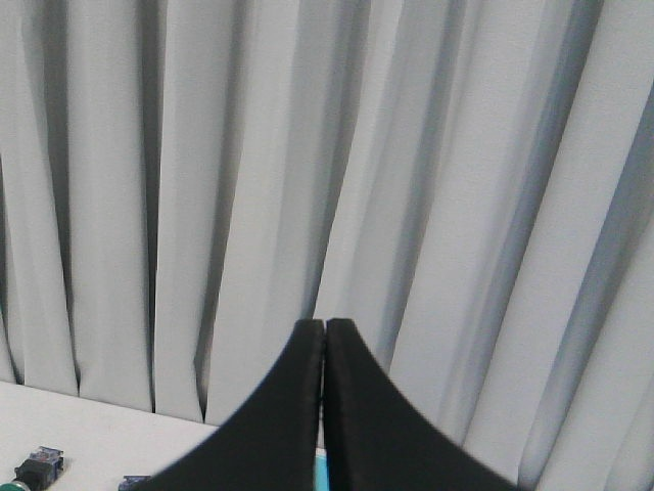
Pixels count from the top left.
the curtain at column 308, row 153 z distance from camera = 574 millimetres.
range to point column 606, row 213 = 540 millimetres.
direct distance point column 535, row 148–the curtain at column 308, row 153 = 253 millimetres.
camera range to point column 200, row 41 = 541 millimetres.
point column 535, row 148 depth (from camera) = 554 millimetres.
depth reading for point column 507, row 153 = 537 millimetres.
